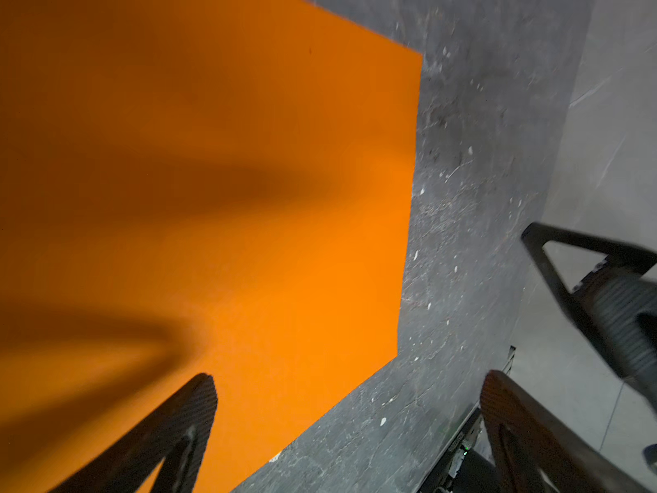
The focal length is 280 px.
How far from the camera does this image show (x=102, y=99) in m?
0.075

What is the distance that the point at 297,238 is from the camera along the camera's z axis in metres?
0.127

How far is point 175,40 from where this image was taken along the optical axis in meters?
0.081

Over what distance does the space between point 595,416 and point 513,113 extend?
2.007 feet

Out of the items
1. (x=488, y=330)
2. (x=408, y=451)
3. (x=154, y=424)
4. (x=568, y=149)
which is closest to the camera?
(x=154, y=424)

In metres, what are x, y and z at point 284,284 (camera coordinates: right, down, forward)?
(-0.019, 0.016, 0.129)

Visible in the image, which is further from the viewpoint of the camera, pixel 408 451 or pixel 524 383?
pixel 524 383

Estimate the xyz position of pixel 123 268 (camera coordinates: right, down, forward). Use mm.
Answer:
(-61, 6, 88)

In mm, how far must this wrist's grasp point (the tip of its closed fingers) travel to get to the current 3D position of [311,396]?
75

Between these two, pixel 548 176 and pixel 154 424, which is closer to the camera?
pixel 154 424

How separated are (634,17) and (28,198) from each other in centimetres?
75.4

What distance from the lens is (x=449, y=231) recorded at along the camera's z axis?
9.19 inches

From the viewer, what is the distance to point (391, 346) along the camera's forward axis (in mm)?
210

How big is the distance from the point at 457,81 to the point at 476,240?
0.518 ft

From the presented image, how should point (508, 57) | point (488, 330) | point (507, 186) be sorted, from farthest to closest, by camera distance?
1. point (488, 330)
2. point (507, 186)
3. point (508, 57)

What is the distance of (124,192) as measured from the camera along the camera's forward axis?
83 millimetres

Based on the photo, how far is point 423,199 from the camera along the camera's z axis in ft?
0.630

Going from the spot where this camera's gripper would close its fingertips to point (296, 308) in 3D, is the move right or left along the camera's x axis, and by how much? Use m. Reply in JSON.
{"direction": "left", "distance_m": 0.022}

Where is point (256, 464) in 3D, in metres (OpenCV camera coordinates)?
(-0.035, 0.102, 0.147)

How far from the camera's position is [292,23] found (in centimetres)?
10.0

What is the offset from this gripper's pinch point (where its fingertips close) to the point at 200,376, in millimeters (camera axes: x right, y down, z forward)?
(-49, -7, 1)

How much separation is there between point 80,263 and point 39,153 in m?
0.027

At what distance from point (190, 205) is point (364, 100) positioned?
0.091 metres

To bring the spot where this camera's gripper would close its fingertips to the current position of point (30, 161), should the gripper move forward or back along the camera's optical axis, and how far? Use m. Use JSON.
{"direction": "back", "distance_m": 0.026}

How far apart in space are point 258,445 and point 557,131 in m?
0.576

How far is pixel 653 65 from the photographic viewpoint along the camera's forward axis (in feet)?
1.312

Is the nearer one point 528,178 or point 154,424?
point 154,424
